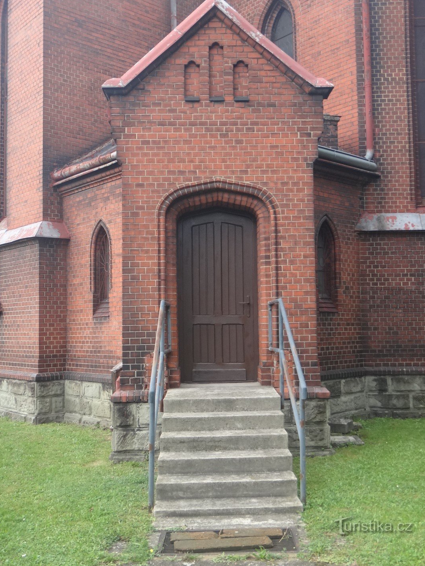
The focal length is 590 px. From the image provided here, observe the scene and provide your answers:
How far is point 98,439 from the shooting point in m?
8.88

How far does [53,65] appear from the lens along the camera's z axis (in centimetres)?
1122

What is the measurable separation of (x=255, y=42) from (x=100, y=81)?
5154 millimetres

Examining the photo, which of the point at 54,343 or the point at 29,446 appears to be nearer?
the point at 29,446

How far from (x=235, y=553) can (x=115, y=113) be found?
18.1 ft

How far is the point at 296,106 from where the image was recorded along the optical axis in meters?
7.86

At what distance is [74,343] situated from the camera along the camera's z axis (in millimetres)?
10724

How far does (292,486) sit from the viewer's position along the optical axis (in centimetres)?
572

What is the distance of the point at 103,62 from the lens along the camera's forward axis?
12118 millimetres

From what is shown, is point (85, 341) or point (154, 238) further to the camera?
point (85, 341)

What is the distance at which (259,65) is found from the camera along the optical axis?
7889 mm

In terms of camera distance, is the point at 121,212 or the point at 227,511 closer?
the point at 227,511

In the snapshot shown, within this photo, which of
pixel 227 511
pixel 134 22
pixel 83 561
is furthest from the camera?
pixel 134 22

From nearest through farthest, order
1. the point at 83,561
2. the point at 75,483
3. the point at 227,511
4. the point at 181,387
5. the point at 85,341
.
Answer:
the point at 83,561 < the point at 227,511 < the point at 75,483 < the point at 181,387 < the point at 85,341

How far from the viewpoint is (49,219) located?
1093cm

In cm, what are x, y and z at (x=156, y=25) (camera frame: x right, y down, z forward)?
(-127, -582, 1333)

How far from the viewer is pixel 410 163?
1050 cm

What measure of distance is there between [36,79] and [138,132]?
182 inches

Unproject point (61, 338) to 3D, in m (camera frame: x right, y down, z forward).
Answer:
(-2.77, 1.02, 10.87)

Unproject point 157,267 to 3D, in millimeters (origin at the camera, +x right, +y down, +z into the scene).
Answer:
(-720, -199, 7684)

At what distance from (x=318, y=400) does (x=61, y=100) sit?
24.7 ft

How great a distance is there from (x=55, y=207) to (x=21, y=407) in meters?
3.74

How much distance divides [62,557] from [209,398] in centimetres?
259
